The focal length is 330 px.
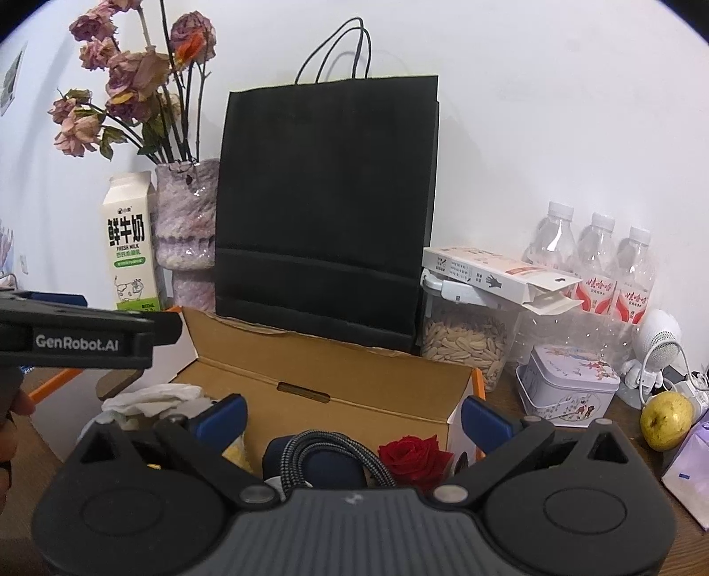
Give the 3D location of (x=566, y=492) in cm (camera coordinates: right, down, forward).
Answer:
(4.2, 3.4, 4.9)

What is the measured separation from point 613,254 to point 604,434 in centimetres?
39.0

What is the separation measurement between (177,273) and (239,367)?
0.18m

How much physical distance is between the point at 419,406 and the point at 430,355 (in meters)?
0.07

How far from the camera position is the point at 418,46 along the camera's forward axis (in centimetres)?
31.7

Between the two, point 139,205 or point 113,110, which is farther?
point 139,205

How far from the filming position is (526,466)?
69 mm

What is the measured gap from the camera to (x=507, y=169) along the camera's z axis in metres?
0.35

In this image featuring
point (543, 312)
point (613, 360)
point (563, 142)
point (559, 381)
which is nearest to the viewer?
point (543, 312)

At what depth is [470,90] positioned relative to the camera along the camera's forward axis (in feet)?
1.07

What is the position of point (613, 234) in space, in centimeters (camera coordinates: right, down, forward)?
(34.1, -11.3, 32.8)

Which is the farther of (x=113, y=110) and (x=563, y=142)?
(x=563, y=142)

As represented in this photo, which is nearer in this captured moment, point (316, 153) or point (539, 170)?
point (316, 153)

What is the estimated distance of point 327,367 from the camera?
321 mm

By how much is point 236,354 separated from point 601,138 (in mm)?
535

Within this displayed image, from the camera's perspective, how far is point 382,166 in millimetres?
290

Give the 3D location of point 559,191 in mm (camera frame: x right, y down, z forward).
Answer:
(260, -164, 340)

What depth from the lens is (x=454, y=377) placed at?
11.19 inches

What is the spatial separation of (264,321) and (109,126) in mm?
374

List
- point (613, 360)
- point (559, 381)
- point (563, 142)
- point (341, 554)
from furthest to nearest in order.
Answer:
point (613, 360), point (563, 142), point (559, 381), point (341, 554)

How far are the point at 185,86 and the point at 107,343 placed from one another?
0.35 meters

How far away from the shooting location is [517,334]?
0.36m

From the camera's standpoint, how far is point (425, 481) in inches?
8.33
